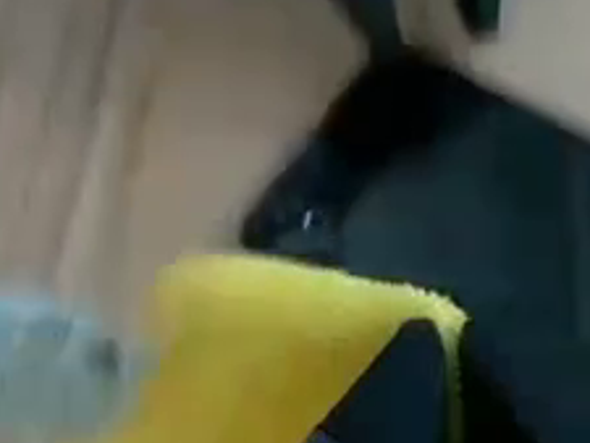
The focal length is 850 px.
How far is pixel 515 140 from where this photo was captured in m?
0.214

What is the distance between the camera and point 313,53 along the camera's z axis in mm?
230

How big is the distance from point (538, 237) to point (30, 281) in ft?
0.395

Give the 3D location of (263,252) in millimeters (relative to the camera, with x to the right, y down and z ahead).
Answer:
(-7, 7, 206)

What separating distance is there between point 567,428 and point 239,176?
15.0 cm

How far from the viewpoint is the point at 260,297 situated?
0.108m

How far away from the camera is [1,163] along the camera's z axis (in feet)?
0.727

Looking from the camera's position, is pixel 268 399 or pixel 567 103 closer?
pixel 268 399

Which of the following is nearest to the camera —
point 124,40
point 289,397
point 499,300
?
point 289,397

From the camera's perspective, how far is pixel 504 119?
0.217 meters

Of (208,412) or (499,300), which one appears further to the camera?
(499,300)

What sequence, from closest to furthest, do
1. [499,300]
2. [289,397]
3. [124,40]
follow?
[289,397]
[499,300]
[124,40]

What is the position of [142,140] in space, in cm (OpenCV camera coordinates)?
(-3.8, -2.1, 22.2)

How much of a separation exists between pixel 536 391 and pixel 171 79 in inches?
6.56

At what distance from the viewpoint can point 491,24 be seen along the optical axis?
0.207m

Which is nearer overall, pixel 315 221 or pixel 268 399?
pixel 268 399

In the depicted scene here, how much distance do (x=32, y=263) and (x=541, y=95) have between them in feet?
0.438

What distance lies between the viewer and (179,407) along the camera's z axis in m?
0.105

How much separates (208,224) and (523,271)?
7.6 centimetres

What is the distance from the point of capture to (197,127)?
22.3 cm

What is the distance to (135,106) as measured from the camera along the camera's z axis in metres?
0.227

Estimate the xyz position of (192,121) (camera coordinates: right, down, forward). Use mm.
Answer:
(-25, -25, 223)

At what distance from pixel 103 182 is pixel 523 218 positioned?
0.103 m
